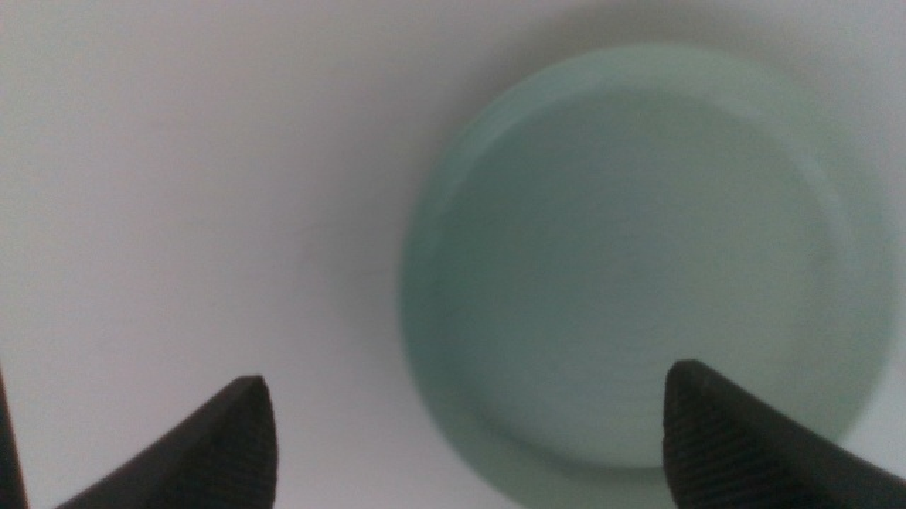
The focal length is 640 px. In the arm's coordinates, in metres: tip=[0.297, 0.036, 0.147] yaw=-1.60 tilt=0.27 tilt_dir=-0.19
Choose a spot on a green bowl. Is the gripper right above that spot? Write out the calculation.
Green bowl: at (649, 226)
Going straight down, the gripper lands at: (453, 294)
Offset right in the image: about 0.074 m
Offset up in the image: about 0.023 m
Image right, in the arm's axes = (cos(yaw), sin(yaw)) = (cos(-1.60), sin(-1.60)) = (-0.029, -1.000)
Image up, in the arm's axes = (-sin(yaw), cos(yaw)) = (1.000, -0.029)
Move = offset right * image right + offset up * image up = 0.074 * (-0.029, -1.000) + 0.023 * (1.000, -0.029) = (0.021, -0.075) m
Target = tip + move = (0.297, 0.036) + (0.021, -0.075) = (0.318, -0.039) m
Distance to move = sqrt(0.021^2 + (-0.075)^2) = 0.078 m
Lined up (within 0.02 m)? 0.078 >= 0.02, so no
